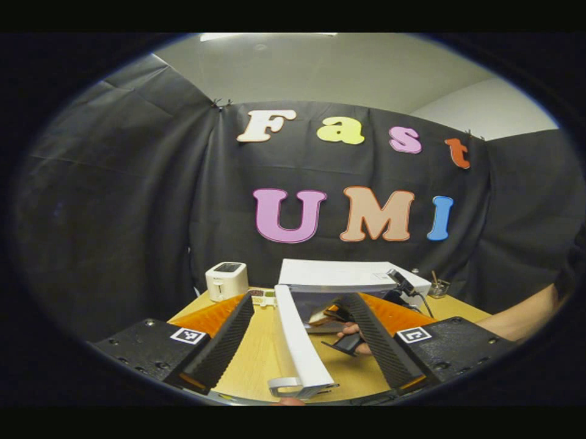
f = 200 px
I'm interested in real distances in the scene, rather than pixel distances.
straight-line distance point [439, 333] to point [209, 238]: 33 inches.
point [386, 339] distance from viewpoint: 3 inches.
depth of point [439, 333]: 2 inches.
